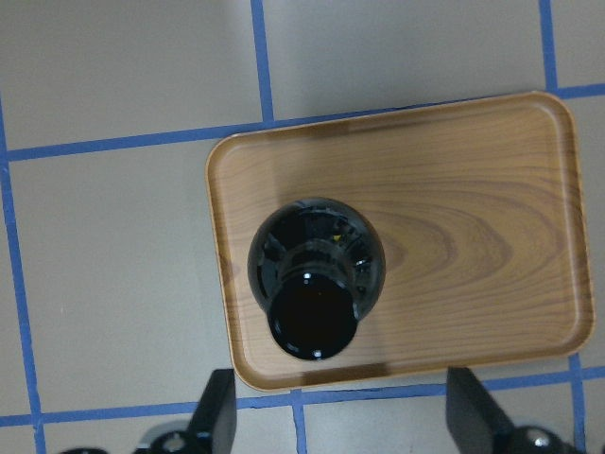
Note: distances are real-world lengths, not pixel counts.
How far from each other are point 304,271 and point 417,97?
253mm

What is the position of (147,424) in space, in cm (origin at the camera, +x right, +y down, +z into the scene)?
(-14.3, 17.9, 39.4)

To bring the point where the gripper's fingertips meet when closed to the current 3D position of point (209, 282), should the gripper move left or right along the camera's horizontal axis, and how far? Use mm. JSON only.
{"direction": "left", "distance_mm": 98}

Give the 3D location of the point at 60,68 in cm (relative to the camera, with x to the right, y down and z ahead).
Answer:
(-21.7, -13.9, 38.3)

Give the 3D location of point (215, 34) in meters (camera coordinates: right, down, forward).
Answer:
(-0.079, -0.165, 0.377)

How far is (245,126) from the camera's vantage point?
38.0 cm

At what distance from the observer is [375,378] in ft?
1.252

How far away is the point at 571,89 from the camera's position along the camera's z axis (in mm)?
369

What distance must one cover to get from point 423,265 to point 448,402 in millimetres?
233

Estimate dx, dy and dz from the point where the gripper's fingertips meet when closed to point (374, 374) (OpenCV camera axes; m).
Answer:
(0.048, 0.071, 0.223)

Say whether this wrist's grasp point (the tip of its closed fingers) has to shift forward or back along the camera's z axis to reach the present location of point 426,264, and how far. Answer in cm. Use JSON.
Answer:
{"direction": "forward", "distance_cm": 21.6}

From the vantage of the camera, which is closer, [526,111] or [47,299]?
[526,111]

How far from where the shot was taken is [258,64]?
0.377 meters

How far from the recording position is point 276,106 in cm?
37.8

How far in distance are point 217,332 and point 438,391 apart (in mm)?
201

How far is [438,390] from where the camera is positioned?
0.383 m

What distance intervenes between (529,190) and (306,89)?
0.209 metres

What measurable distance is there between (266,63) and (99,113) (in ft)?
0.500

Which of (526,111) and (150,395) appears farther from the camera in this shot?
(150,395)

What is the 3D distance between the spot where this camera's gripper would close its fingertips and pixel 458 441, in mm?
44

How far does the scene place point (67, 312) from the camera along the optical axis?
392mm

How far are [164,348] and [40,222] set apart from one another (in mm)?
158

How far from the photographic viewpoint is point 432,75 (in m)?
0.372

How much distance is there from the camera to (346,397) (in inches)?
15.21
